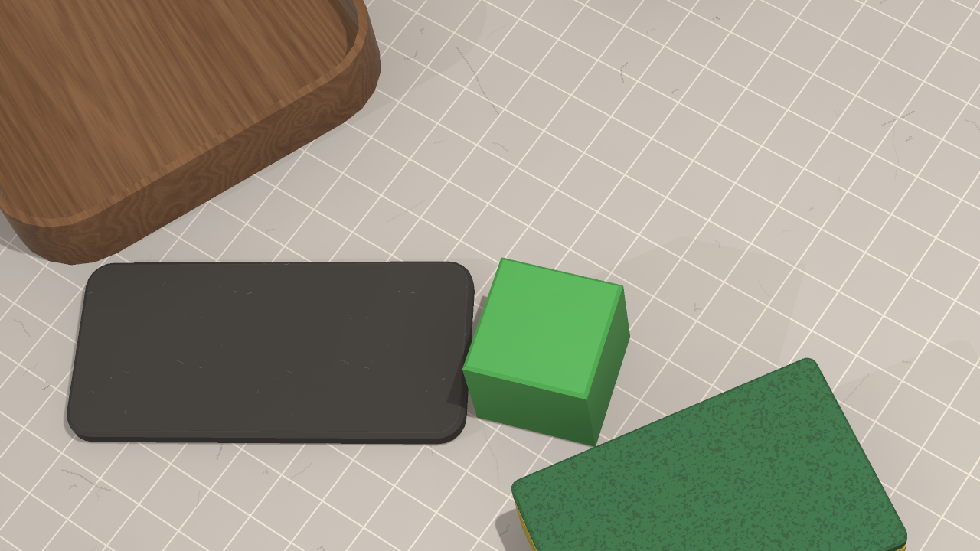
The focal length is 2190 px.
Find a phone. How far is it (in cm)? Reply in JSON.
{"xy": [273, 353], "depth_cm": 79.7}
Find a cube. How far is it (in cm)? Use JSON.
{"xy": [547, 351], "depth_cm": 74.5}
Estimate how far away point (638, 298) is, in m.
0.799
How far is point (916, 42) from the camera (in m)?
0.834
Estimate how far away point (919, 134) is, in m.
0.816
